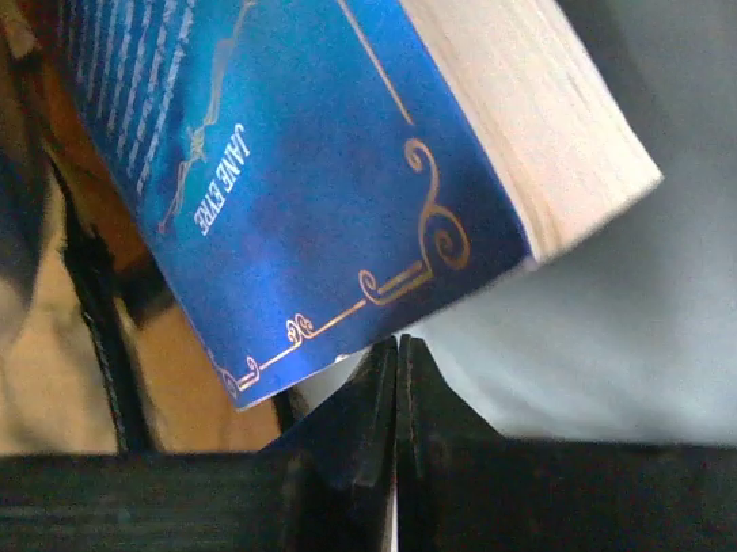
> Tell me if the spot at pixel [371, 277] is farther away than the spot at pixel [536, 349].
nope
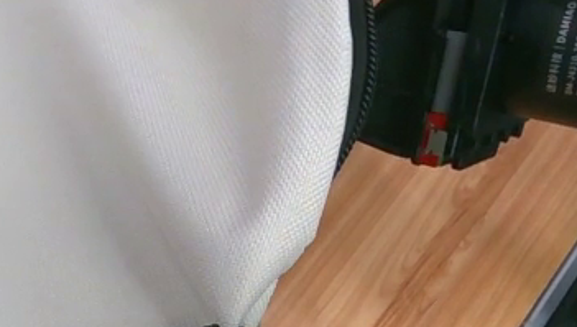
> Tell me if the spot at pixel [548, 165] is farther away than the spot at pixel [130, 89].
yep
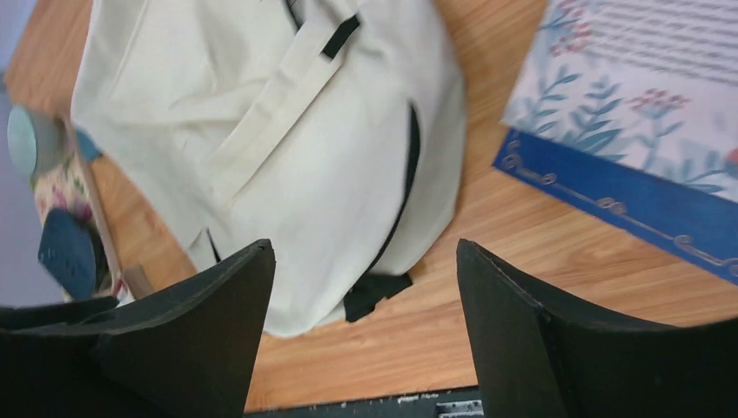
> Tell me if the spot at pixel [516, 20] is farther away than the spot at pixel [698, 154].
yep
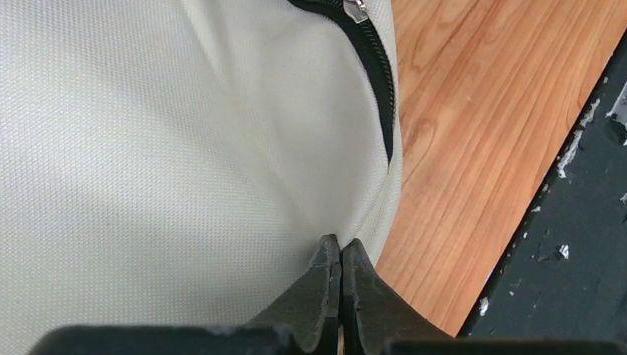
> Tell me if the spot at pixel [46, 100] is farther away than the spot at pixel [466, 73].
nope
